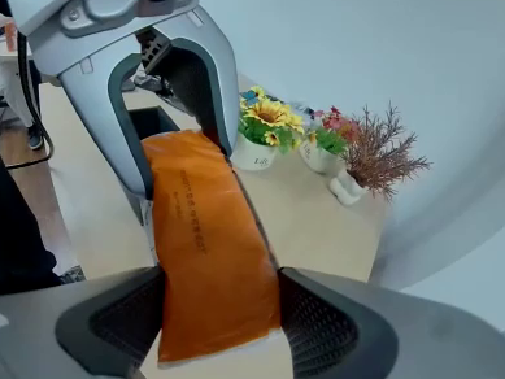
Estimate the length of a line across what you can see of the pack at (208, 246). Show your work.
Real size ≈ 5.7 cm
Edge pixels: (155, 250), (266, 242)
Size in the image = √((266 - 155)² + (250 - 242)²) = 111 px
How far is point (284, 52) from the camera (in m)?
0.881
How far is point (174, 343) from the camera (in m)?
0.070
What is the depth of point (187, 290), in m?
0.082
